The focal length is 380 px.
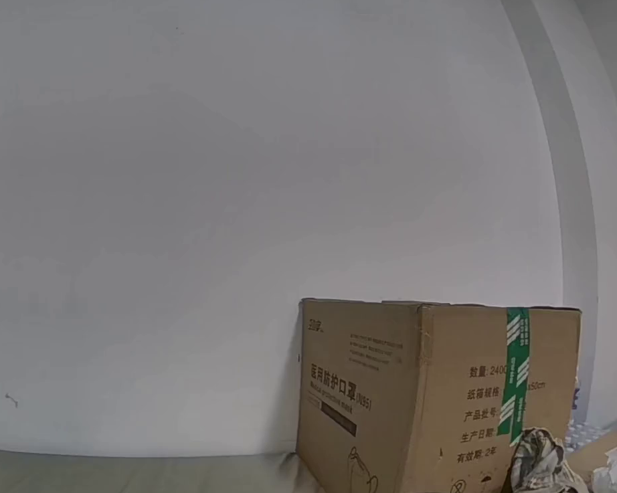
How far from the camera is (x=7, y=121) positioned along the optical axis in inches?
36.67

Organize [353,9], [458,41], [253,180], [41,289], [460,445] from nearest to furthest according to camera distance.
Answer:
[460,445] < [41,289] < [253,180] < [353,9] < [458,41]

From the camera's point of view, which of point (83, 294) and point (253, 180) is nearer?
point (83, 294)

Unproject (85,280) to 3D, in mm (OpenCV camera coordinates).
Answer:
(-639, 86, 964)

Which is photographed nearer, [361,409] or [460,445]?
[460,445]

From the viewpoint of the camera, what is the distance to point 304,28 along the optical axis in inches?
52.68

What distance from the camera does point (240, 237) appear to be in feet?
3.763

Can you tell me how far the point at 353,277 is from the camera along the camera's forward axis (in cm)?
126.4

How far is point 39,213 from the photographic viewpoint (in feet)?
3.079

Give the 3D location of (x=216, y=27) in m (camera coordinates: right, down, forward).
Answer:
(-0.264, -0.796, 1.224)

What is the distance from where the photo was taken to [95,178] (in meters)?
1.014

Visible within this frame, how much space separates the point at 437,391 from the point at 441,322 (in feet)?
0.389

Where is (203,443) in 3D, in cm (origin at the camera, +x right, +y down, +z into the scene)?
(-29.6, 59.9, 102.1)

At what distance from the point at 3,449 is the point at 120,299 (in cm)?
64.0

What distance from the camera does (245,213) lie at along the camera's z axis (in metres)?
1.162

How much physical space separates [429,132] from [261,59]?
0.676 meters

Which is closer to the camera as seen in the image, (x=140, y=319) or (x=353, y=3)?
(x=140, y=319)

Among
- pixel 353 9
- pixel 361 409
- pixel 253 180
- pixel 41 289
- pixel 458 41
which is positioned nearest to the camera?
pixel 361 409

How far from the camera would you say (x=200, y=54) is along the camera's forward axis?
1187 mm

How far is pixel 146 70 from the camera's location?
43.95 inches

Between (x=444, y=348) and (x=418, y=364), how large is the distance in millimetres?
58

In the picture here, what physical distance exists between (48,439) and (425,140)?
168.5cm

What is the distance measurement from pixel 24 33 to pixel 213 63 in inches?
27.85
